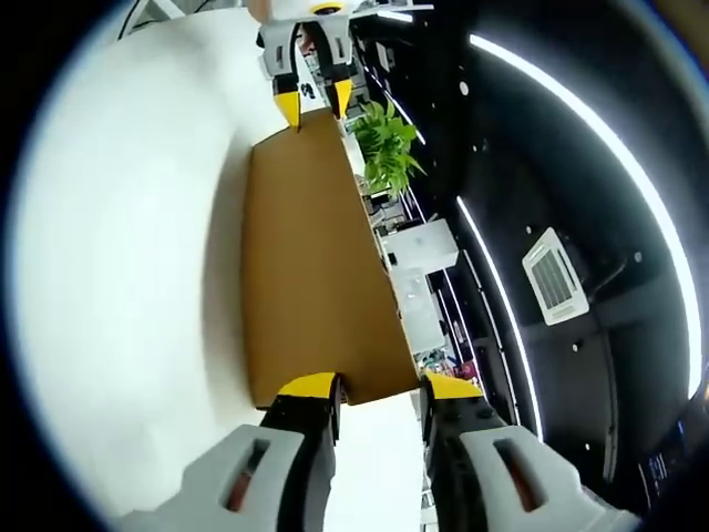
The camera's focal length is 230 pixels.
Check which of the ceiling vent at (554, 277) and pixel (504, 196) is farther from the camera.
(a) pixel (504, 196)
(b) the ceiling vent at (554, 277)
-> a
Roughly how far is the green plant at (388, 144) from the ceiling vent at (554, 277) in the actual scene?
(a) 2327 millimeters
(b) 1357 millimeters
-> a
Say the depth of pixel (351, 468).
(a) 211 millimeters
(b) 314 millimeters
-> a
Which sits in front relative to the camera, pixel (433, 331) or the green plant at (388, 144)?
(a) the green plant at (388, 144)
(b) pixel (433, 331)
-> a
